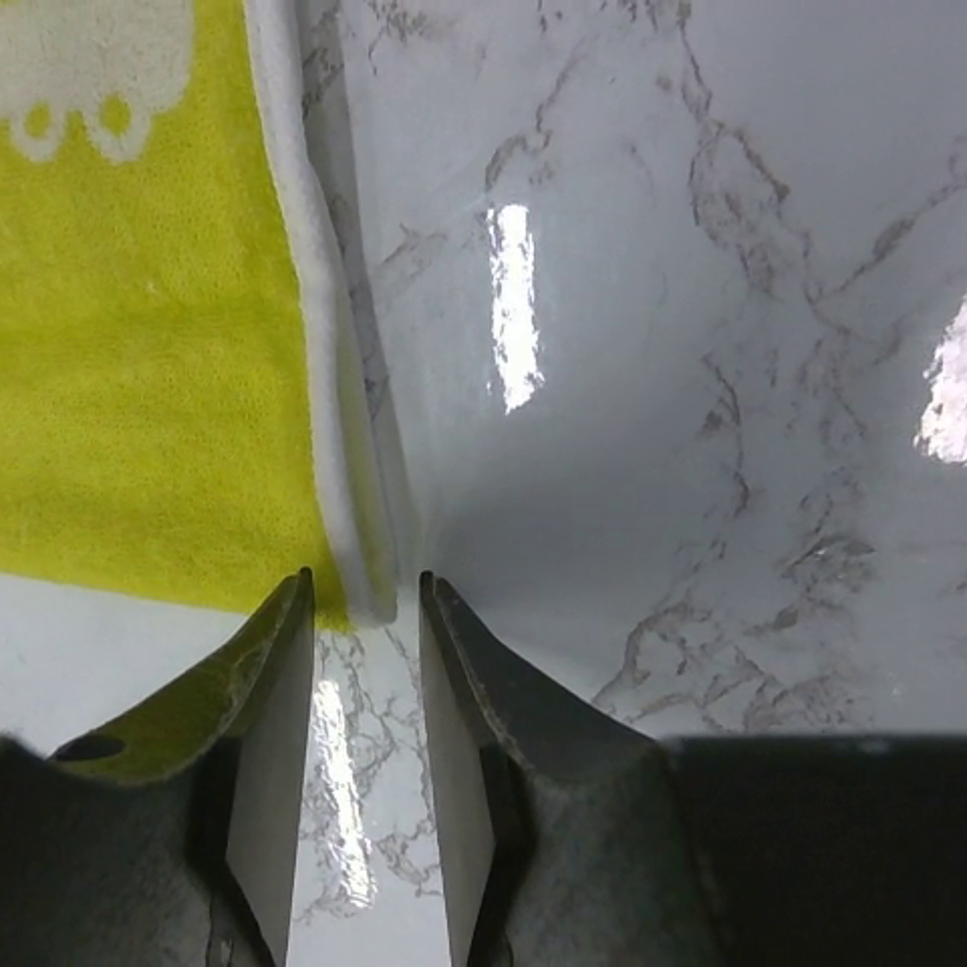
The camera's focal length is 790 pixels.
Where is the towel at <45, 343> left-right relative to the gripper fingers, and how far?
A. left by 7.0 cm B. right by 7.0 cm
A
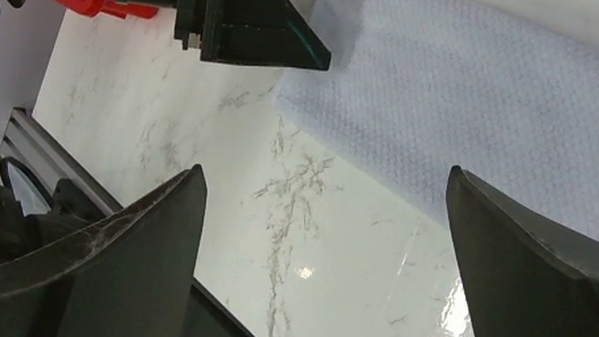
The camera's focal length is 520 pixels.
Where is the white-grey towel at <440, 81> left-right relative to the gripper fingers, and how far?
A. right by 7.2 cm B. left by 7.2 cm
A
